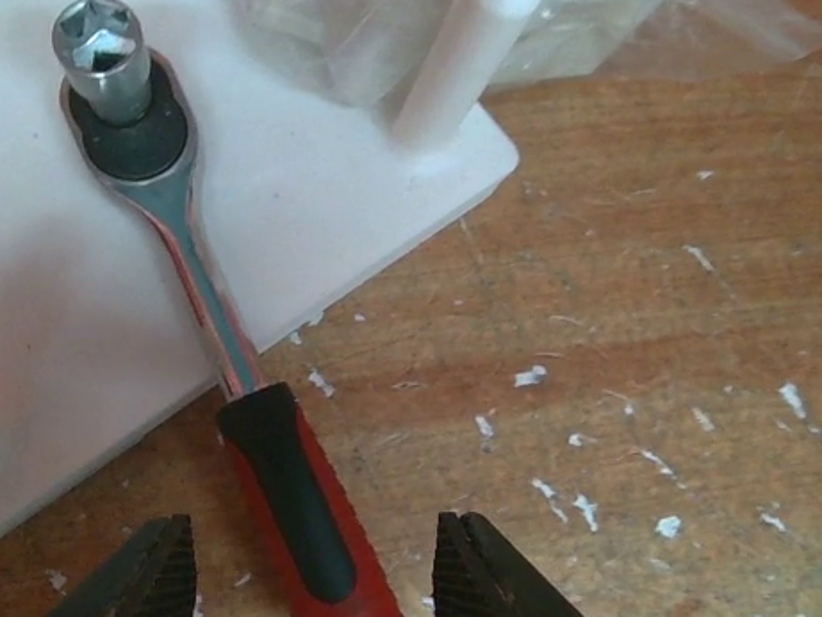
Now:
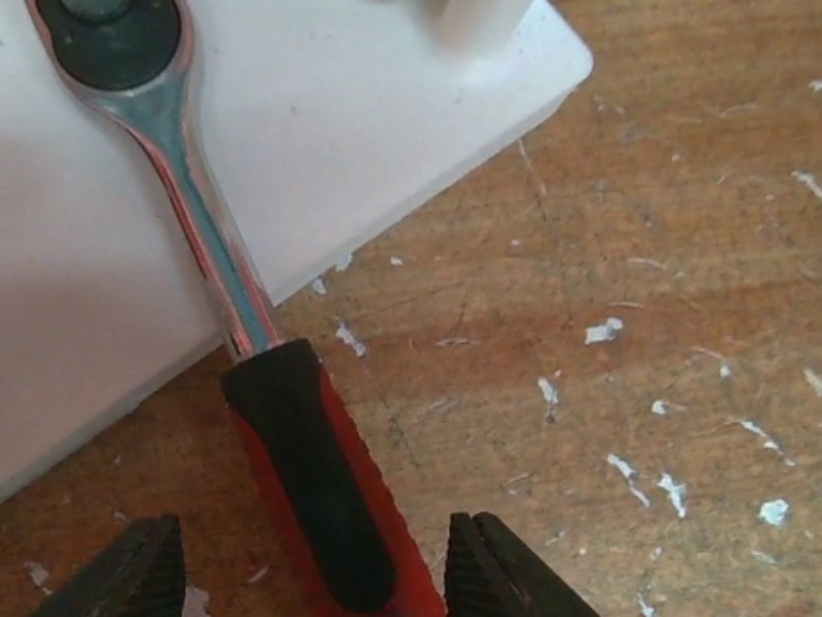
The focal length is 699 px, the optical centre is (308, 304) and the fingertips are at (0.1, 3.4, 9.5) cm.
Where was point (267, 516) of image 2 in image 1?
[252, 529]
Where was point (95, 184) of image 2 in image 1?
[113, 252]
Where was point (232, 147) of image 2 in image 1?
[226, 223]
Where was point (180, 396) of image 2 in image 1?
[179, 430]
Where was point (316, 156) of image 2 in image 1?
[294, 231]
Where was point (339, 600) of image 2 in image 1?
[313, 593]
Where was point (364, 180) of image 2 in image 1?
[333, 252]
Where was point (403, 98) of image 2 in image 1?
[366, 186]
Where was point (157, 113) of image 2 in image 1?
[167, 198]
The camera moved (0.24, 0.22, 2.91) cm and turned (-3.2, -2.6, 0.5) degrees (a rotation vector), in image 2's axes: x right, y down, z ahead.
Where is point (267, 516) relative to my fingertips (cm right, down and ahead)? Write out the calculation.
Same point in image 1: (252, 529)
Lens distortion: small
Without the rotation = (252, 529) rotated by (3.2, 2.6, -0.5) degrees = (286, 486)
Shift in y = 486 − 516 = -30 px
Pixels from centre = 486 − 304 = 182 px
Depth = (focal length × move down − pixels from centre × move ahead) / shift = (699 × 0.22 − 182 × 2.91) / (-30) = (153.78 − 529.62) / (-30) = -375.84 / (-30) = 12.5 cm
Right of the camera = (x − centre x) × depth / focal length = (267 − 308) × 12.5 / 699 = -0.7 cm
Down from the camera = (y − centre y) × depth / focal length = (516 − 304) × 12.5 / 699 = 3.8 cm
Offset = (right, down, depth) − fingertips = (-0.7, 3.8, 12.5) − (0.1, 3.4, 9.5) = (-0.8, 0.4, 3.0) cm
Between the fingers? no
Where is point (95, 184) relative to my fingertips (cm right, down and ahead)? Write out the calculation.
Same point in image 1: (113, 252)
Lens distortion: small
Without the rotation = (113, 252) rotated by (3.2, 2.6, -0.5) degrees = (145, 215)
Shift in x = 145 − 95 = 50 px
Pixels from centre = 145 − 308 = -163 px
Depth = (focal length × move right − pixels from centre × move ahead) / shift = (699 × 0.24 − (-163) × 2.91) / 50 = (167.76 − (-474.33)) / 50 = 642.09 / 50 = 12.8 cm
Right of the camera = (x − centre x) × depth / focal length = (95 − 308) × 12.8 / 699 = -3.9 cm
Down from the camera = (y − centre y) × depth / focal length = (184 − 304) × 12.8 / 699 = -2.2 cm
Offset = (right, down, depth) − fingertips = (-3.9, -2.2, 12.8) − (0.1, 3.4, 9.5) = (-4.0, -5.6, 3.3) cm
Between the fingers? no
